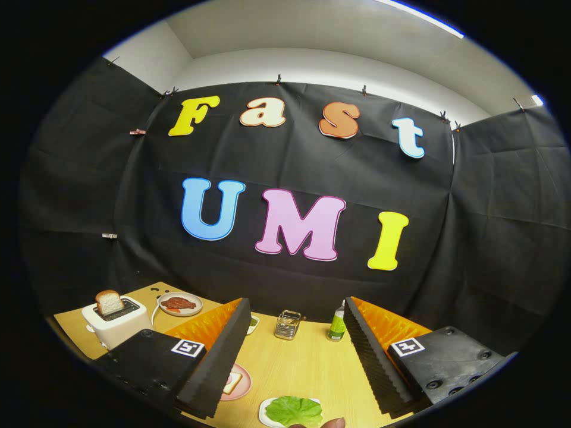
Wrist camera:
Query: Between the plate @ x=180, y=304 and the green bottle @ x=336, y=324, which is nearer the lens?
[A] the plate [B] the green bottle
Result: B
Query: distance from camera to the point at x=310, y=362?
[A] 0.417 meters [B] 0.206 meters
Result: A
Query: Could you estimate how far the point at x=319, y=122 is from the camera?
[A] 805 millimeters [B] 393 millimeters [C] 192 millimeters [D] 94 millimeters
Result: A
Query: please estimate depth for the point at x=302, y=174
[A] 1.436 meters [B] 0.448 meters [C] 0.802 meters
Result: C
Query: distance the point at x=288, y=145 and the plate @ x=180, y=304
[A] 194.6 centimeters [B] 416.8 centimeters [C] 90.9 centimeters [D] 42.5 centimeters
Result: C
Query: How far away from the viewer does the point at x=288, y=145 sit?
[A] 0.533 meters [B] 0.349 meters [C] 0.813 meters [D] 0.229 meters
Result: C
